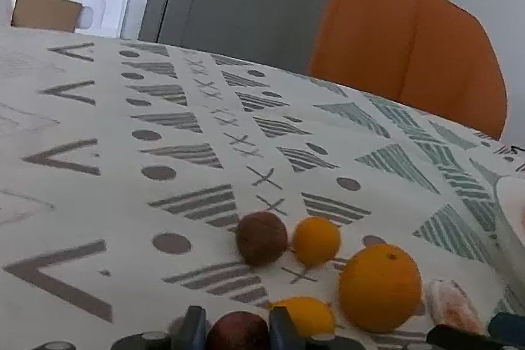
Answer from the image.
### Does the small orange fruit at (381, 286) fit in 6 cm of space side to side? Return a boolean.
true

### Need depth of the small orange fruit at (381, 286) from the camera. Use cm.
18.7 cm

